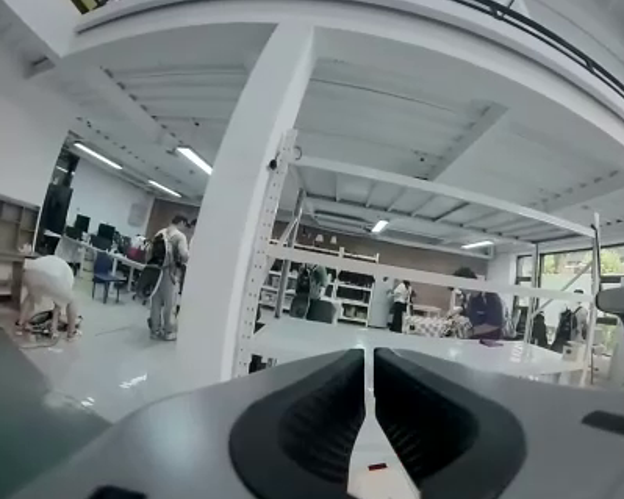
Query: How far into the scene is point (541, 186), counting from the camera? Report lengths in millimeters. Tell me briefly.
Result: Looking through the camera, point (541, 186) is about 2163 mm away.
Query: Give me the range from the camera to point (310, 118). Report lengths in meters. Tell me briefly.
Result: The depth of point (310, 118) is 2.33 m.
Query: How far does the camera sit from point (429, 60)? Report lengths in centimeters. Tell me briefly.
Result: Seen from the camera, point (429, 60) lies at a depth of 100 cm.
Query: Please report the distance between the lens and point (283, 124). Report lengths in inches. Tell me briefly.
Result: In camera coordinates, point (283, 124) has a depth of 42 in.
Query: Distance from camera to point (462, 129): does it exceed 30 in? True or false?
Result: true
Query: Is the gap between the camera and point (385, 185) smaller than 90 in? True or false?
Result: true
